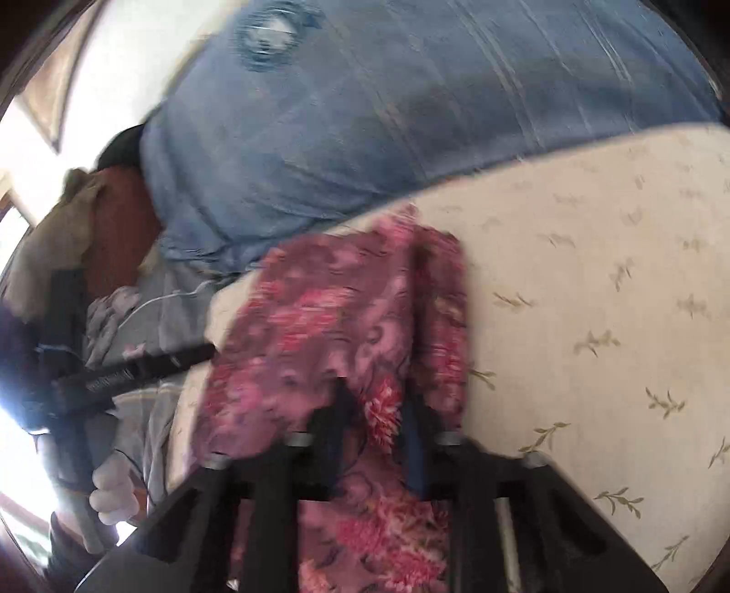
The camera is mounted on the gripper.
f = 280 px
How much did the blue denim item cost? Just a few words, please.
Can't tell from the photo.
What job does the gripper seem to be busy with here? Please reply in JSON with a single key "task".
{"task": "handling or folding a piece of fabric"}
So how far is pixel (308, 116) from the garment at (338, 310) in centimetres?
29.8 centimetres
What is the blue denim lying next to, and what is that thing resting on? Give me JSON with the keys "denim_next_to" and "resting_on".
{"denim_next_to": "pinkish-purple floral cloth", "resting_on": "cream surface with a small leafy sprig pattern"}
